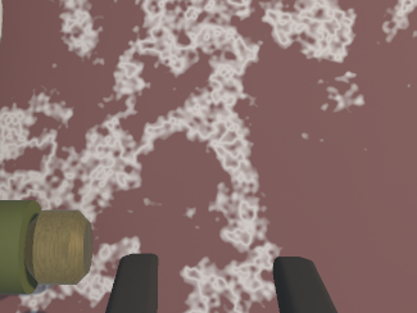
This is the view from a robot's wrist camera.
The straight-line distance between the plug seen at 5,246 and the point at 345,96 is 94 mm.
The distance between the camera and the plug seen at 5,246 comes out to 131 mm.
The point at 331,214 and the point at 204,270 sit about 36 mm from each other.
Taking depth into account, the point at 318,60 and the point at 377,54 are 16 mm apart.
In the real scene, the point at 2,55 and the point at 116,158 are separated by 44 mm, point to point.
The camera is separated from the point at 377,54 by 158 mm.
